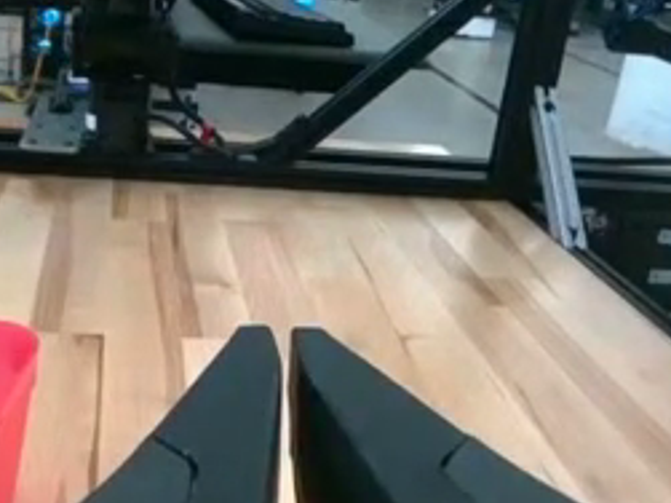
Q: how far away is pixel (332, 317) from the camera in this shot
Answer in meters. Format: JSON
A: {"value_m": 0.550}
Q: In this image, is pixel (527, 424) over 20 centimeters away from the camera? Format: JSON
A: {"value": true}
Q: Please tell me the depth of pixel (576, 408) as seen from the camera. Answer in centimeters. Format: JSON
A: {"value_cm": 49.2}
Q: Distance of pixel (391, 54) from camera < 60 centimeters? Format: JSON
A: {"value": false}
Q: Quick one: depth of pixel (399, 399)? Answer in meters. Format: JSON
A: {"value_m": 0.085}
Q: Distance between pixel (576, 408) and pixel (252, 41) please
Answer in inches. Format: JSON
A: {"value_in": 29.7}
